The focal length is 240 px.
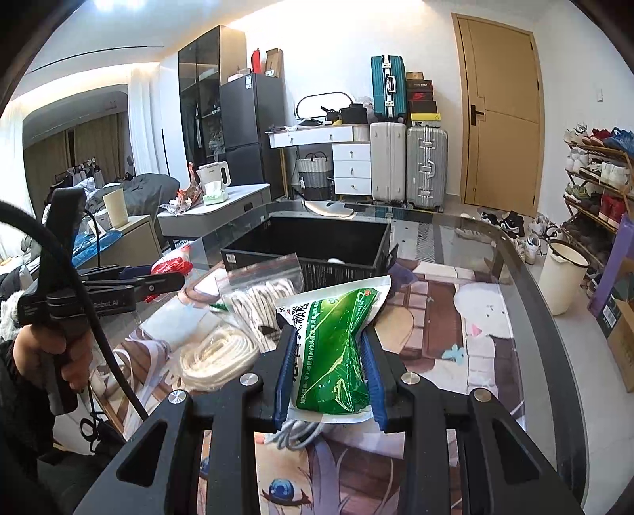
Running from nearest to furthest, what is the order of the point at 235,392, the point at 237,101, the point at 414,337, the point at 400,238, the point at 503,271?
1. the point at 235,392
2. the point at 414,337
3. the point at 503,271
4. the point at 400,238
5. the point at 237,101

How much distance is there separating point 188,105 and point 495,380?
3546mm

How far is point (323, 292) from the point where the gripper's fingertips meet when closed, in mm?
28

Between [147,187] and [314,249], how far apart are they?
205.5 cm

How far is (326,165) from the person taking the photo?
211.7cm

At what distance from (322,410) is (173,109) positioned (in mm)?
3724

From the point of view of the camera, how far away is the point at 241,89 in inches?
71.62

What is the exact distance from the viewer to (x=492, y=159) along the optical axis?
1.813 metres

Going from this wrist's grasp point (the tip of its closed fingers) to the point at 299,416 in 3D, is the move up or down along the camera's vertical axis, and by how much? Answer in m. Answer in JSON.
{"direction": "down", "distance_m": 0.029}

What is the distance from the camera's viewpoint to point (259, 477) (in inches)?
4.70

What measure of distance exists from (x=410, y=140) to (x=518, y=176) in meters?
1.280

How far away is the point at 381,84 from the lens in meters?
1.513

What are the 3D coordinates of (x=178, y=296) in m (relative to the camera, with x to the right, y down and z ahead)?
(-0.223, 0.033, 0.311)

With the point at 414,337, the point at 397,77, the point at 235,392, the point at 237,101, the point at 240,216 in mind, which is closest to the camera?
the point at 235,392

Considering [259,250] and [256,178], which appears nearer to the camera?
[259,250]

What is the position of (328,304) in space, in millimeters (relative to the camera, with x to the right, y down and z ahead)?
(0, 16, 127)

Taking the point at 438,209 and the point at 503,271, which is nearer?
the point at 503,271

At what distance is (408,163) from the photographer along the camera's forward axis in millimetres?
1783

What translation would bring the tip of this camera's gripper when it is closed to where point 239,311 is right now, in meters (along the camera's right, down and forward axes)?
(-0.075, -0.006, 0.061)

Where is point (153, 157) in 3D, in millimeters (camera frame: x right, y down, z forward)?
(-2621, -1737, 2602)

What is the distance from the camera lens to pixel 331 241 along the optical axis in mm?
336

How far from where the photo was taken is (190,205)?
119.5 cm

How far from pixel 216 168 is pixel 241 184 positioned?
4.019 feet

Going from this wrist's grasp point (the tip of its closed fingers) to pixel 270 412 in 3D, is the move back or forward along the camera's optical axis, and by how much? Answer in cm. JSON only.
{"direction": "back", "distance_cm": 6.4}

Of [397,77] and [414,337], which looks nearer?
[414,337]

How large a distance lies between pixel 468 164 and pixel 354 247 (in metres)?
2.363

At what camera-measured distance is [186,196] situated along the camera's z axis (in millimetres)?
1216
